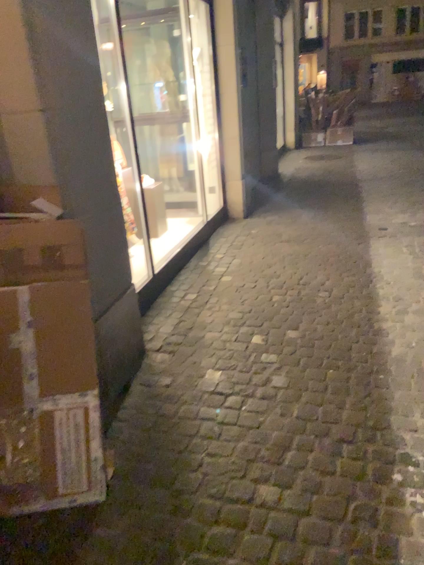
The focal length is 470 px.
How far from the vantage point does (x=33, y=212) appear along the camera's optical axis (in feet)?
5.91

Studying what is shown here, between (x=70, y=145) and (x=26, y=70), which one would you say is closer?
(x=26, y=70)

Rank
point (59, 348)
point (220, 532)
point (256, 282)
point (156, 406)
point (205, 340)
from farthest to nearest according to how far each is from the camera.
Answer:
point (256, 282)
point (205, 340)
point (156, 406)
point (59, 348)
point (220, 532)

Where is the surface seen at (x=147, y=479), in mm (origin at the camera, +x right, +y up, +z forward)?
(-241, -774, 1783)

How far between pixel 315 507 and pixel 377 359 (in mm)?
1076

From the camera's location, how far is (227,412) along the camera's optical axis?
6.98 feet

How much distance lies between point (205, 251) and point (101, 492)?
2.81m

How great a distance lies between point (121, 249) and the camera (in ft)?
7.66

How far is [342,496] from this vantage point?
1.65 m

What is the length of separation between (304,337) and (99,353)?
3.93 feet

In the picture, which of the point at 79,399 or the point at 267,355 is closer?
the point at 79,399

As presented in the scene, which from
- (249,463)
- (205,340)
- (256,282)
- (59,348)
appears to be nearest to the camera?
(59,348)

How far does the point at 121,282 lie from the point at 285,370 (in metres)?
0.96

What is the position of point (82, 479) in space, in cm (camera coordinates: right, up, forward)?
(-47, -74, 170)

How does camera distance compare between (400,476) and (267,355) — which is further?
(267,355)

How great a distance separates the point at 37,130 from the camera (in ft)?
5.75

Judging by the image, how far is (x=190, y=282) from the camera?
12.0 feet

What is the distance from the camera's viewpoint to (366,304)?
310 cm

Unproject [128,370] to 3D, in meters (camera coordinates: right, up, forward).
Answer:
(-0.42, -0.48, 2.37)

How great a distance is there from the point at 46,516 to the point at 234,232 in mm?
3581

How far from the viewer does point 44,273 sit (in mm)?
1720

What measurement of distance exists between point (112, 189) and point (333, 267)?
7.00 feet

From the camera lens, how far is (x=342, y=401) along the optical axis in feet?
7.07
